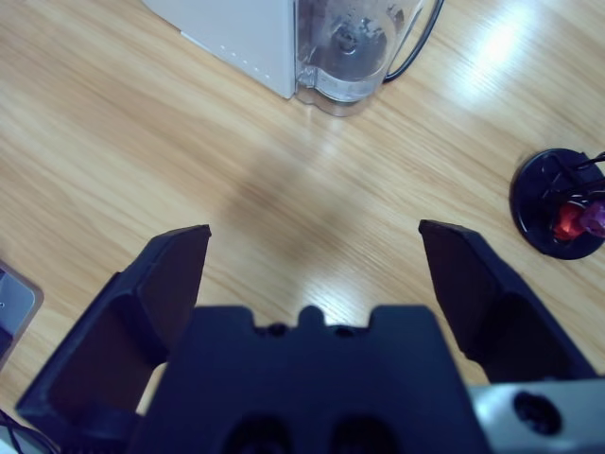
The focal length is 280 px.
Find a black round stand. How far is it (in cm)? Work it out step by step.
Pixel: (558, 172)
Opposite edges: (555, 148), (557, 257)
Size in the image = √((557 - 555)² + (257 - 148)²) = 109 px
Actual size ≈ 10.7 cm
Distance from the camera = focal length × actual size / size in the image = 280 × 10.7 / 109 = 27.5 cm
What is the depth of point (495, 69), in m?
0.284
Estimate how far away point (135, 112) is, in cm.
26.0
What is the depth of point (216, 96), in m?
0.265
